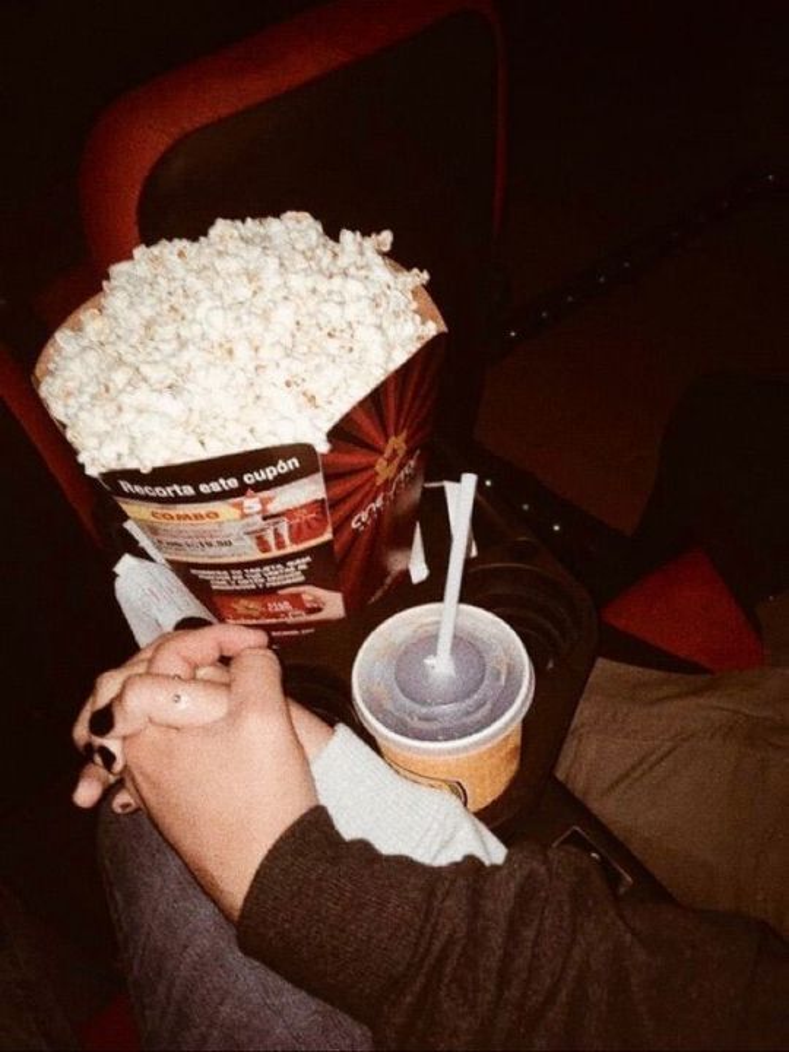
[request] I'd like to know the width of the plastic cup. Tell me briefly.
[reply] About 0.095 m across.
[request] I'd like to know the width of the popcorn bucket. Tell me briefly.
[reply] Something like 0.216 m.
[request] To pick up the drinking straw at (455, 573), how wide is it across? Tell me briefly.
[reply] The drinking straw at (455, 573): about 0.008 m.
[request] Estimate, in the real 3D scene, the distance from the plastic cup at (446, 703) to the gray sweater sleeve at (396, 807). Tell me briefly.
[reply] Just about 0.061 m.
[request] Give me a length estimate for the popcorn. Answer in a sentence.
[reply] It measures roughly 0.205 m.
